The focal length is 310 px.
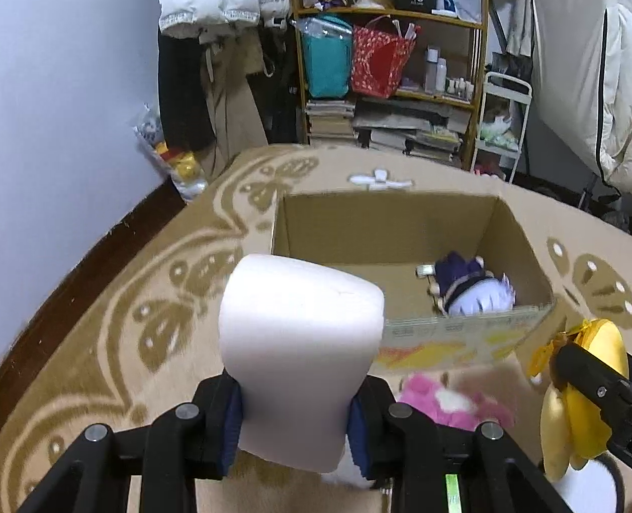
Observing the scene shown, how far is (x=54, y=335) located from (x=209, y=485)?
1050 millimetres

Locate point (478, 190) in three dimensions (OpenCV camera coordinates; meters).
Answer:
(0.306, -0.126, 0.519)

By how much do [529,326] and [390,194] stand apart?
0.184 metres

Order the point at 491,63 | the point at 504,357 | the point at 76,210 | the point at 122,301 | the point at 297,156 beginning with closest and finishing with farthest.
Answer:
the point at 504,357 < the point at 122,301 < the point at 297,156 < the point at 76,210 < the point at 491,63

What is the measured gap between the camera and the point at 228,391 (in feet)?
0.278

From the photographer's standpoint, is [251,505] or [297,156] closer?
[251,505]

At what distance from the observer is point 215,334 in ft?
1.019

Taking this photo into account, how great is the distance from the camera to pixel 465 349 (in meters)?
0.248

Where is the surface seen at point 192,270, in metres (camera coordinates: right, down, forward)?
(-0.166, 0.017, 0.397)

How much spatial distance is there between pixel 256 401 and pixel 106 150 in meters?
1.204

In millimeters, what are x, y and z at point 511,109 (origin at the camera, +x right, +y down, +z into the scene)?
(831, -625, 1007)

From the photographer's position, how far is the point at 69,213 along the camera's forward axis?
2.744 ft

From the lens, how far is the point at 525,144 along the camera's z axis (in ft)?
3.774

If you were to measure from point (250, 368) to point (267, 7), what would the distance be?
42.51 inches

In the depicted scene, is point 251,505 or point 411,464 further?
point 251,505

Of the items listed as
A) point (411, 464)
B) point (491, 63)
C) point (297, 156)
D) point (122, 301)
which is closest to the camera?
point (411, 464)

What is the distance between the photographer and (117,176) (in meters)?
1.007

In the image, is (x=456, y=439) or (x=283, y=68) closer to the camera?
(x=456, y=439)

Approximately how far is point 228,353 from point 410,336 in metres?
0.165

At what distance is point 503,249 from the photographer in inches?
11.48

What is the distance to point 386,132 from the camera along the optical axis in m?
1.147

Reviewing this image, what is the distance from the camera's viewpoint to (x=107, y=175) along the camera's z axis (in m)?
0.959

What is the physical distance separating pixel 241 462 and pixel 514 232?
1.105 ft
